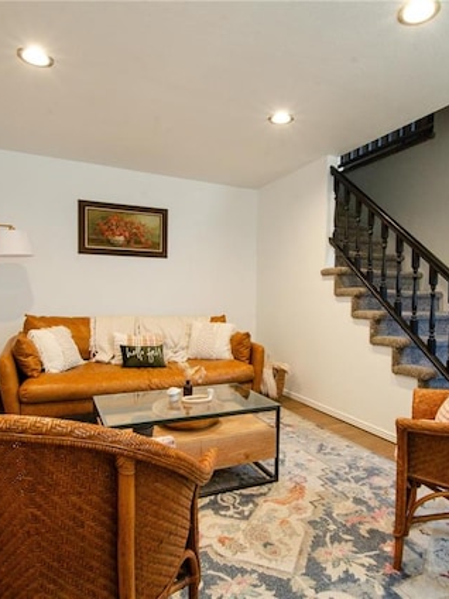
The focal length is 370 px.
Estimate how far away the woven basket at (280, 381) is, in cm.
367.2
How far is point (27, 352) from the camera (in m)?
2.771
